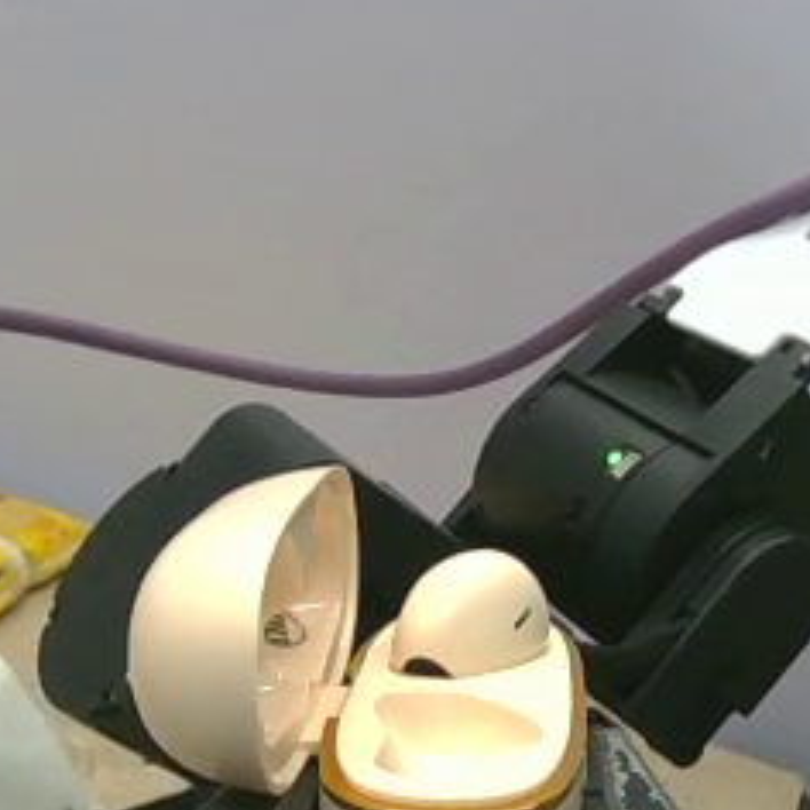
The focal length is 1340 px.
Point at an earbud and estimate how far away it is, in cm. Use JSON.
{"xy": [478, 612], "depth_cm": 12.8}
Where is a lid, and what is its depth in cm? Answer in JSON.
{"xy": [248, 602], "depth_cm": 10.5}
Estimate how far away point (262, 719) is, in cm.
10.7
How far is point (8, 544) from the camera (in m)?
0.73
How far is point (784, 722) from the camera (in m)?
0.81
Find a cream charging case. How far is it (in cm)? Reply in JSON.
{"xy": [447, 777], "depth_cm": 10.9}
